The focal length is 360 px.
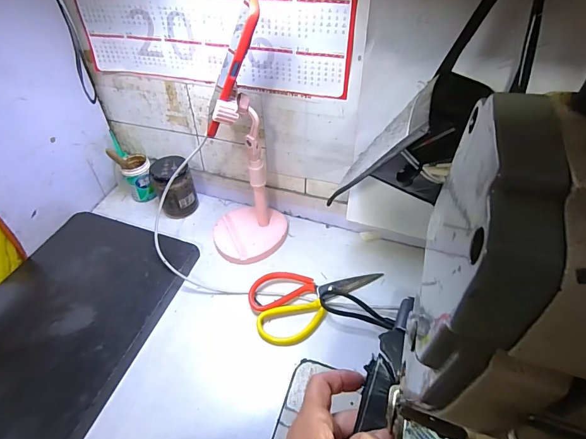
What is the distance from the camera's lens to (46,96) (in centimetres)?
53.1

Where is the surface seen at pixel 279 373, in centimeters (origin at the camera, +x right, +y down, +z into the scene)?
(-2.0, 19.8, 47.3)

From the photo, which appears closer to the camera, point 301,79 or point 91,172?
point 301,79

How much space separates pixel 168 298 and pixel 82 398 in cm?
15.6

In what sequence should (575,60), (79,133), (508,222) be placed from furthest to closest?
(79,133) → (575,60) → (508,222)

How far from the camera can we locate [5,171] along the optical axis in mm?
499

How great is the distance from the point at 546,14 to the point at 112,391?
0.660 m

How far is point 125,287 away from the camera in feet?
1.713

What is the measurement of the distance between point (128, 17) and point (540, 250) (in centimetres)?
60.0

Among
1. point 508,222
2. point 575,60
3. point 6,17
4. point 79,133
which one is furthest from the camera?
point 79,133

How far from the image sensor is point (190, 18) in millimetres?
475

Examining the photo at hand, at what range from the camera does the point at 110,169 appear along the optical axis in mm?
694

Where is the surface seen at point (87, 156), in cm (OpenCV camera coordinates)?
(-38.4, -11.8, 63.4)

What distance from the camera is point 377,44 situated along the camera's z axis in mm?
413

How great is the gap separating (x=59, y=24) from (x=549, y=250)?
0.679 metres

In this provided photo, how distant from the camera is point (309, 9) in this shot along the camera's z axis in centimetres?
42.0

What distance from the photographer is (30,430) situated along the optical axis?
0.401 meters

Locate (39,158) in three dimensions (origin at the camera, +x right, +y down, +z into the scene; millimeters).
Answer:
(-409, -98, 543)

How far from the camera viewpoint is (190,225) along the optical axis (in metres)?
0.644

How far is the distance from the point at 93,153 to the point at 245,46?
43.7 centimetres

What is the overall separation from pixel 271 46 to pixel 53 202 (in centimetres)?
45.4

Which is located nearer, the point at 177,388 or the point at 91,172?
the point at 177,388

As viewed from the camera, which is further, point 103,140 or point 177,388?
point 103,140
